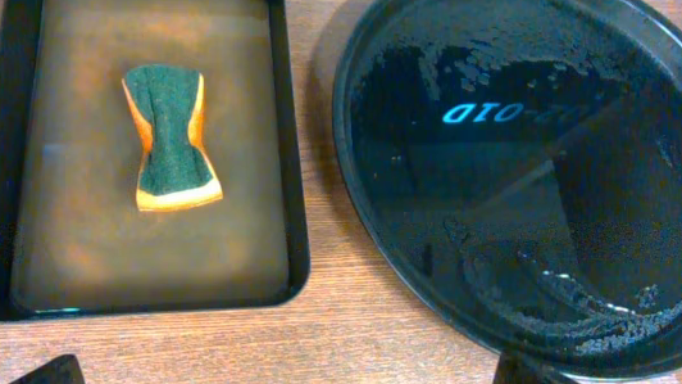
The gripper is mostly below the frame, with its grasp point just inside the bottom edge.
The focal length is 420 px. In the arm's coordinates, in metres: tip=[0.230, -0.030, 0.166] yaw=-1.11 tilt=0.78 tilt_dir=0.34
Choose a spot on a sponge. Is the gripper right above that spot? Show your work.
Sponge: at (178, 183)
Where the gripper would land: (254, 368)
Gap right in the image ~ -0.054 m
Gap up in the image ~ 0.113 m
Image right, in the arm's axes = (cos(yaw), sin(yaw)) = (cos(-1.11), sin(-1.11)) = (0.445, -0.896)
Image up, in the arm's axes = (-sin(yaw), cos(yaw)) = (0.896, 0.445)
Move = gap right * image right + gap up * image up = -0.054 * (0.445, -0.896) + 0.113 * (0.896, 0.445) = (0.077, 0.099) m
Target = tip + move = (0.230, -0.030) + (0.077, 0.099) = (0.307, 0.069) m
Distance to move = sqrt(0.077**2 + 0.099**2) = 0.125 m
Lined up (within 0.02 m)? 0.125 >= 0.02, so no
